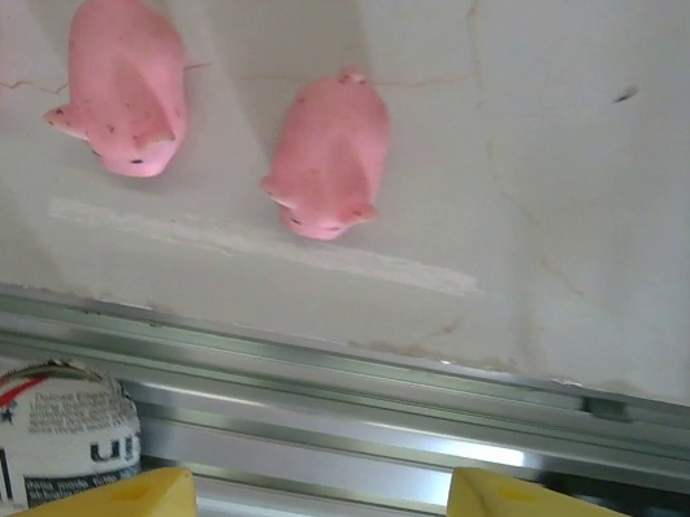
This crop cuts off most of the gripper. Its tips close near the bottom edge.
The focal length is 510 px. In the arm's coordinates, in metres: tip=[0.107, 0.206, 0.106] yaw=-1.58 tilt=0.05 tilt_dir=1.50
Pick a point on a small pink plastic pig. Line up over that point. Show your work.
Small pink plastic pig: pixel (126, 109)
Where the gripper would land: (336, 286)
Error right in the picture ~ -0.056 m
Error up in the picture ~ 0.060 m
Picture right, in the arm's axes = (cos(yaw), sin(yaw)) = (cos(-1.58), sin(-1.58)) = (-0.009, -1.000)
Picture up, in the arm's axes = (-sin(yaw), cos(yaw)) = (1.000, -0.009)
Move = error right * picture right + error up * picture up = -0.056 * (-0.009, -1.000) + 0.060 * (1.000, -0.009) = (0.061, 0.055) m
Goal = tip + move = (0.107, 0.206) + (0.061, 0.055) = (0.168, 0.261) m
Distance to move = sqrt(0.061**2 + 0.055**2) = 0.082 m
Lined up before moving (within 0.02 m)? 0.082 >= 0.02, so no
